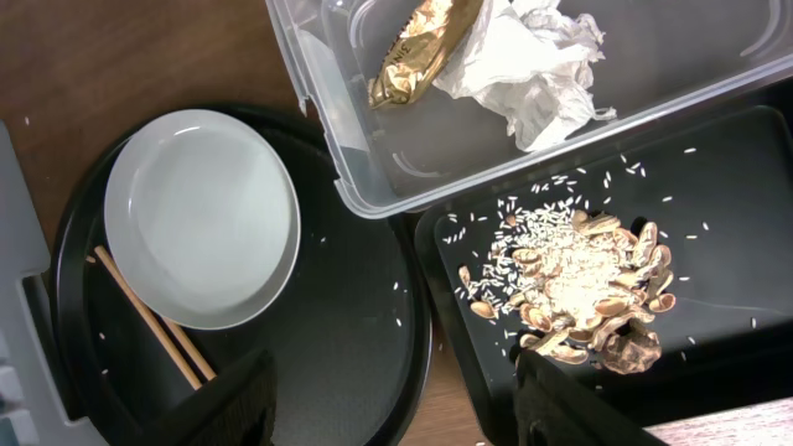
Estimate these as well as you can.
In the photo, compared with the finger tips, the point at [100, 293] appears higher.
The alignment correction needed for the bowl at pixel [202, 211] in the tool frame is 17.3 cm left and 7.0 cm down.
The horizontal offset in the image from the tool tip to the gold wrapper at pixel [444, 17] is 3.4 cm right.
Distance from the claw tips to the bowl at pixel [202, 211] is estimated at 31.9 cm.
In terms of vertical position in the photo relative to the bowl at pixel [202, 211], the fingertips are further down.
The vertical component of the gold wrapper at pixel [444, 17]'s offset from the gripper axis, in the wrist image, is 8.5 cm up.
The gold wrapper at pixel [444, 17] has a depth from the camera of 28.4 cm.
